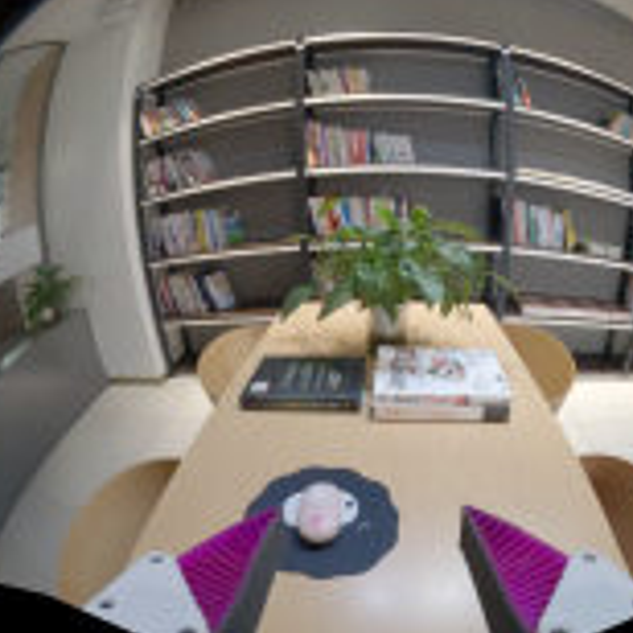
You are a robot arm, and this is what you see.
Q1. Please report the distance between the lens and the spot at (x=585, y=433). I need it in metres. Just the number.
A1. 1.47

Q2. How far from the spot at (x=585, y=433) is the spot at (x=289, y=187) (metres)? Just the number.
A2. 2.31

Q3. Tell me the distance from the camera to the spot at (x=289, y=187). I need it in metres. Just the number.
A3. 2.23

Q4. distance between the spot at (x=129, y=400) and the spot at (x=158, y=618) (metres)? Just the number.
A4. 2.68

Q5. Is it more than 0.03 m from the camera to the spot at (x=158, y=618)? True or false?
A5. true

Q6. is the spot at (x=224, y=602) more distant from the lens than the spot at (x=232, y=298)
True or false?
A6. false

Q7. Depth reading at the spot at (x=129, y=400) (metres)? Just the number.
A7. 2.33

